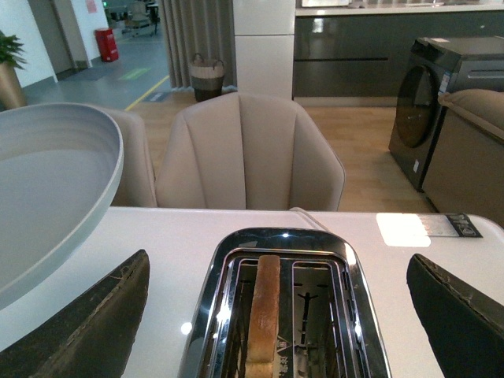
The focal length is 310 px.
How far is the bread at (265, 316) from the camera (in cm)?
20.7
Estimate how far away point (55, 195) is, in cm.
24.0
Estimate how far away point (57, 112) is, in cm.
26.0
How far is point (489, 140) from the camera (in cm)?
136.1
